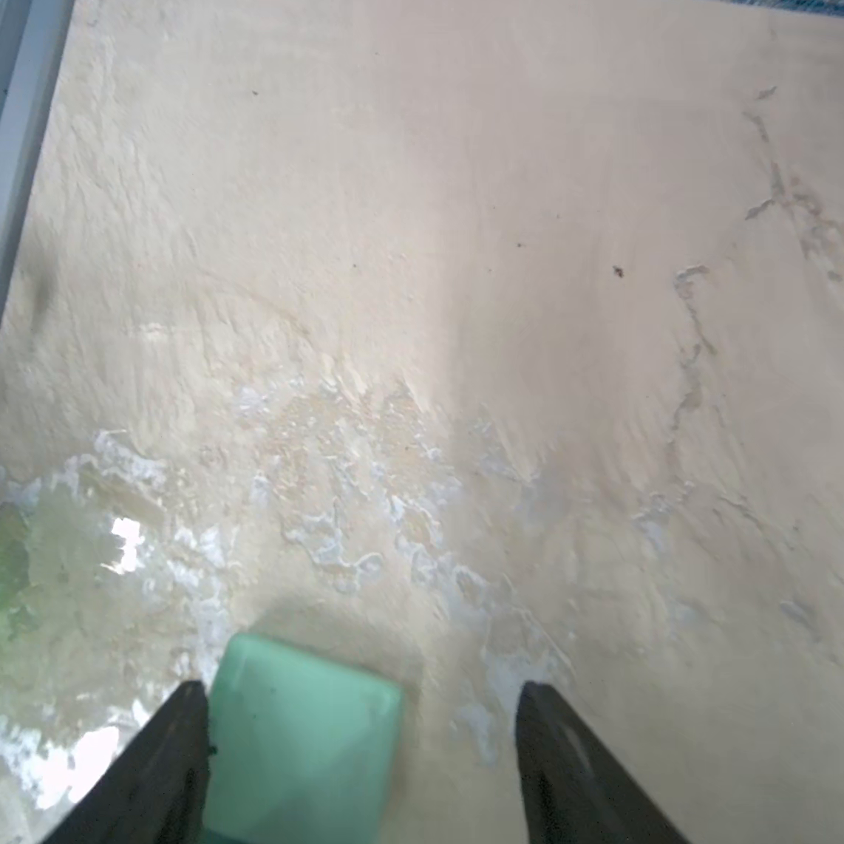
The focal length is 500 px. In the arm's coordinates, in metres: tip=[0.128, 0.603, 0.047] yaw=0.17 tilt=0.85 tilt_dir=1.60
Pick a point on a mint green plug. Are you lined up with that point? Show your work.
Mint green plug: pixel (305, 754)
Where the gripper would land if it went straight down: (364, 710)
Error right in the picture ≈ -0.011 m
Error up in the picture ≈ -0.007 m
Picture right, in the arm's axes = (cos(yaw), sin(yaw)) = (cos(0.17), sin(0.17)) = (0.986, 0.169)
Picture up, in the arm's axes = (-sin(yaw), cos(yaw)) = (-0.169, 0.986)
Move = error right · picture right + error up · picture up = -0.011 · (0.986, 0.169) + (-0.007) · (-0.169, 0.986) = (-0.010, -0.009) m
New position = tip + move = (0.128, 0.603) + (-0.010, -0.009) = (0.118, 0.594) m
Length of the move = √((-0.010)² + (-0.009)²) = 0.013 m
Lined up (within 0.02 m)? 0.013 < 0.02, so yes
